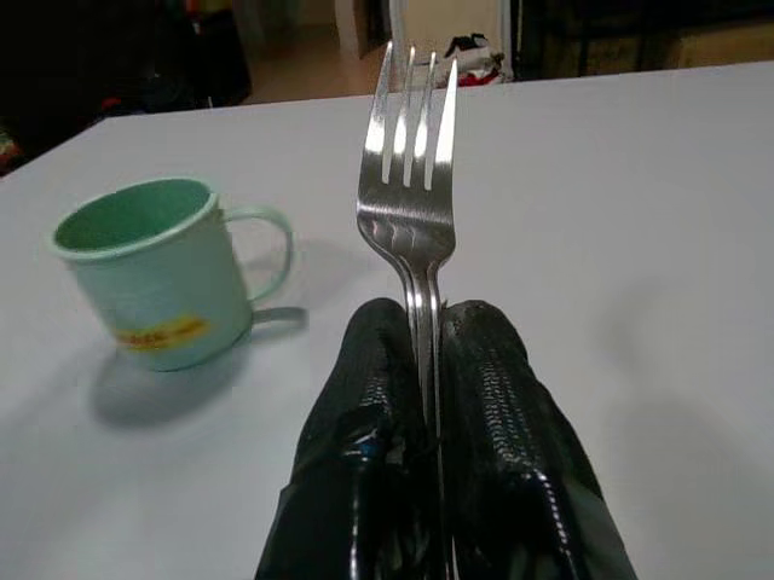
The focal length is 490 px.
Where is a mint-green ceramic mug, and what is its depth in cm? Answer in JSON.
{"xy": [146, 248], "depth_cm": 21.9}
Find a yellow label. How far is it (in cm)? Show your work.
Pixel: (167, 335)
Edges: (122, 344), (208, 325)
Apparent span = sqrt((208 - 122)^2 + (344 - 325)^2) = 88 px
Physical span ≈ 4.3 cm
Distance from the camera = focal length * physical span / apparent span = 490 * 4.3 / 88 = 23.9 cm
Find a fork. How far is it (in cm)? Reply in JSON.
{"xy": [404, 208], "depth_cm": 12.7}
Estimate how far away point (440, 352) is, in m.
0.088
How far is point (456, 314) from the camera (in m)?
0.091
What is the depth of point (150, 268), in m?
0.227
